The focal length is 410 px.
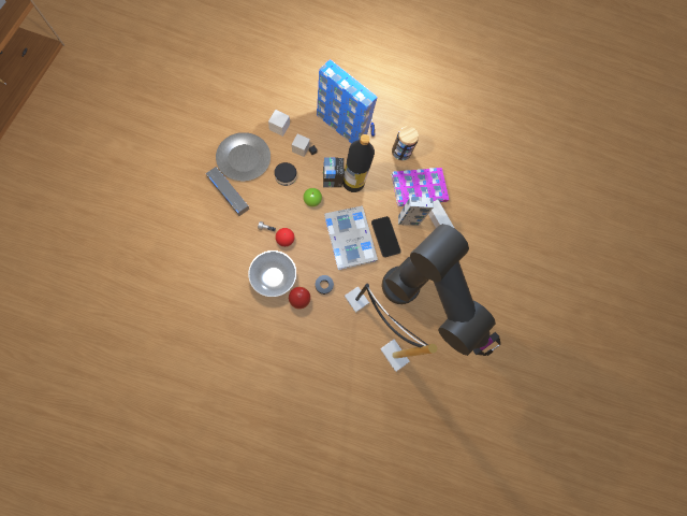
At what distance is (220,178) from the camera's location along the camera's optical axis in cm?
150.6

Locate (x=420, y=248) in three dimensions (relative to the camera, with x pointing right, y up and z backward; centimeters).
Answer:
(19.7, 2.3, -104.5)

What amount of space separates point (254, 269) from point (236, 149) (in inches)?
19.32

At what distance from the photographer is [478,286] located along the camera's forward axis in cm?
153.0

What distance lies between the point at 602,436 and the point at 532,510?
35.9 cm

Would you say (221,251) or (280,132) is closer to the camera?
(221,251)

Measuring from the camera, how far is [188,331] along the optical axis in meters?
1.384

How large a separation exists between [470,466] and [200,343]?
994 mm

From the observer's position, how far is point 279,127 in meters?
1.567

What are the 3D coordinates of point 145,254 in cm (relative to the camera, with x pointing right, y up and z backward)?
(-70.0, 1.3, -144.0)

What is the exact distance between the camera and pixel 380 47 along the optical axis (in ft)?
5.848

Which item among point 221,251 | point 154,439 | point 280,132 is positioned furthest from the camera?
point 280,132

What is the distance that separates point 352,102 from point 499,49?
0.891m

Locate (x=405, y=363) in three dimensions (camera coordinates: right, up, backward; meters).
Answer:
(0.214, -0.366, -1.411)

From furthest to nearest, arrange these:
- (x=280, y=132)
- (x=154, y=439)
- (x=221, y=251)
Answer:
(x=280, y=132) > (x=221, y=251) > (x=154, y=439)

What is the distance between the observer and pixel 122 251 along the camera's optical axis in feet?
4.710

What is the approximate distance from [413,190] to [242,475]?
115.7cm

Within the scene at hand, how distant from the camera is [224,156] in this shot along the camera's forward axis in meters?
1.562

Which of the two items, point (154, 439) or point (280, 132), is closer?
point (154, 439)

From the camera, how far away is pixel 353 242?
1508mm

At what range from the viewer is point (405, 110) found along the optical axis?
1.708 metres

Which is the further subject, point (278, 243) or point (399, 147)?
point (399, 147)

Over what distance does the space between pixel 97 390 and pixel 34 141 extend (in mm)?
951
